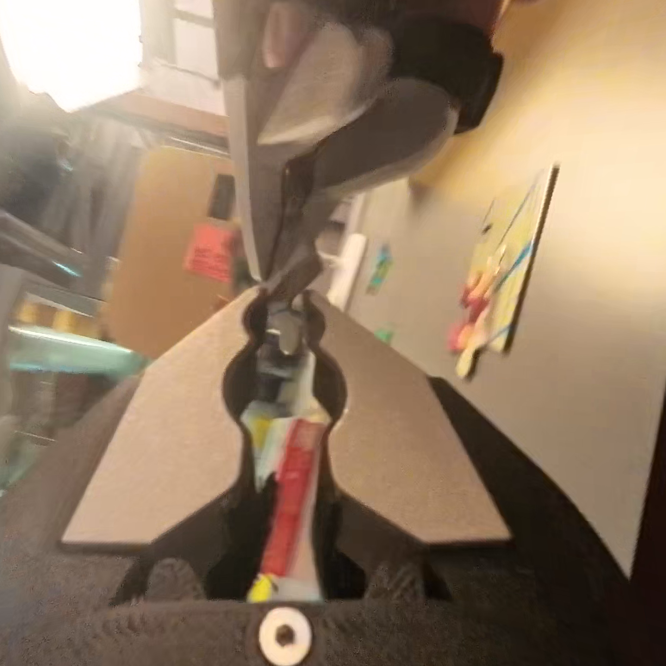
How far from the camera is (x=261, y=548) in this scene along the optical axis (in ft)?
1.662

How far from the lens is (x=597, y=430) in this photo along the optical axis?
14.3 centimetres

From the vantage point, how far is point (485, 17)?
14.3 centimetres

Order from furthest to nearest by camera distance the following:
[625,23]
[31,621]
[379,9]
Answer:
1. [625,23]
2. [379,9]
3. [31,621]

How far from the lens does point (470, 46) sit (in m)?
0.143

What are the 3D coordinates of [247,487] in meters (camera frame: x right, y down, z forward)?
(-0.015, 0.026, 0.072)

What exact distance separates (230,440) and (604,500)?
114 millimetres

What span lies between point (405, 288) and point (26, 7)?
0.849 metres

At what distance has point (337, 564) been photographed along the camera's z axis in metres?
0.325

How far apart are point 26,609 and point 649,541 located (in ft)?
0.454

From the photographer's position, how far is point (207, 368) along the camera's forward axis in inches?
3.77

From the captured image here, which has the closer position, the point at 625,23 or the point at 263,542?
the point at 625,23

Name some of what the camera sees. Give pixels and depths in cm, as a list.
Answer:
- grey table (616,99): 18.2 cm

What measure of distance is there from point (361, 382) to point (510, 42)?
1.025 ft

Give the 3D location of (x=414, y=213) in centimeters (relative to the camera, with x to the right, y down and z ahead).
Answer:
(7.2, -11.0, 41.8)

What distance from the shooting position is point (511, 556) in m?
0.065

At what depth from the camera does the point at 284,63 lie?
12.8 cm
